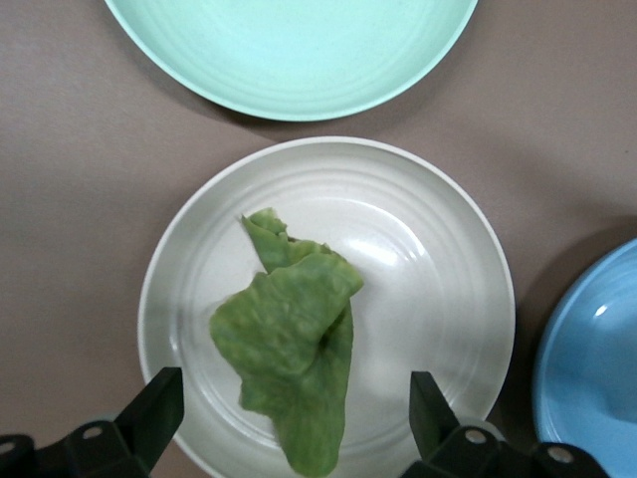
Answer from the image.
Q1. For the blue plate at (584, 387), what's the left/right correction for the gripper? Round it. Tell me briefly.
A1. I'd say 18 centimetres right.

Q2. How far must the end effector move forward until its tips are level with the blue plate at (584, 387)? Round it. Tell me briefly.
A2. That'd be 8 centimetres.

